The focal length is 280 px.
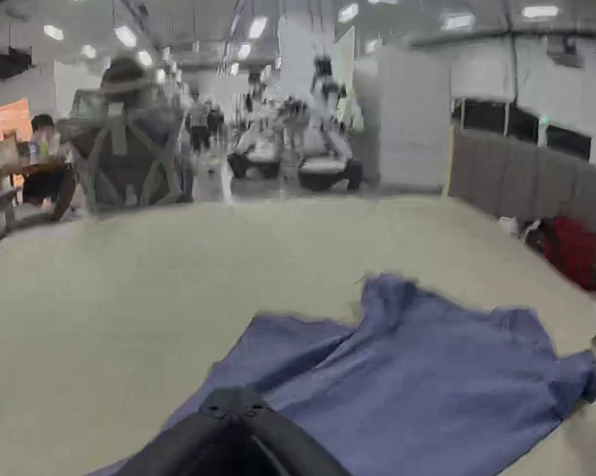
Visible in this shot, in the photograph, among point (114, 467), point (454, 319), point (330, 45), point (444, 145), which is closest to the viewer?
point (114, 467)

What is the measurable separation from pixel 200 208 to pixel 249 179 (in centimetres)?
286.0

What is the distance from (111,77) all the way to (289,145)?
330.7cm

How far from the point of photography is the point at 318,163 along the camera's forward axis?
3.092m

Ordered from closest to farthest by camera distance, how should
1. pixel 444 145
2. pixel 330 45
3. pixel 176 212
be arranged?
pixel 176 212 → pixel 444 145 → pixel 330 45

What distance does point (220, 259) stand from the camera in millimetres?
598

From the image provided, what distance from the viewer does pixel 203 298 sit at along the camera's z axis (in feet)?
1.517

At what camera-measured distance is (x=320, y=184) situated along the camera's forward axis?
3.051m

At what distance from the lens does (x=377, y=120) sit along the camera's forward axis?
3155 mm

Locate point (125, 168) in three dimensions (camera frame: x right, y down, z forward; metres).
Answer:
(-0.711, -0.321, 1.034)

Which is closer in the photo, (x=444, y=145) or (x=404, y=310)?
(x=404, y=310)

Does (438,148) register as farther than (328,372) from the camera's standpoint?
Yes

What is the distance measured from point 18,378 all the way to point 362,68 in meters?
4.033

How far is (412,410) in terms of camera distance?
0.899 feet

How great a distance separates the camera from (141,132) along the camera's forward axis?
0.934 metres

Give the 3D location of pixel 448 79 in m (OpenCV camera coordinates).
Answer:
(1.923, -1.930, 2.908)

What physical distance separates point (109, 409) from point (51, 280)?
0.429m

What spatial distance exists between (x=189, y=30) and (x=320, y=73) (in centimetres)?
555.6

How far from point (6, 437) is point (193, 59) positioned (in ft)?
26.622

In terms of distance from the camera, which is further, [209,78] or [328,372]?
[209,78]

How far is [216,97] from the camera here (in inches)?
259.07

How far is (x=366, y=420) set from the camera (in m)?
0.262

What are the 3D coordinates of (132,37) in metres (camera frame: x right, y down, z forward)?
(-3.584, -5.085, 5.003)
